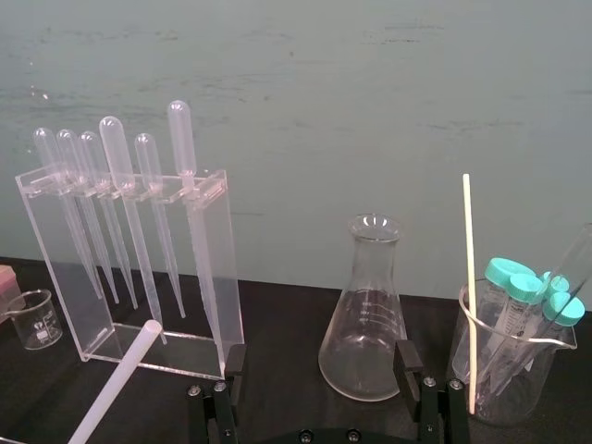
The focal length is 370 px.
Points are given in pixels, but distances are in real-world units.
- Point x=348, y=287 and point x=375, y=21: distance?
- Around 44 centimetres
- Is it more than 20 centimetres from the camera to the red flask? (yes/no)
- Red flask not found
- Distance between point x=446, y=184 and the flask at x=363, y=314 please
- Around 42 centimetres
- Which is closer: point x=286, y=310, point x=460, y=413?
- Point x=460, y=413
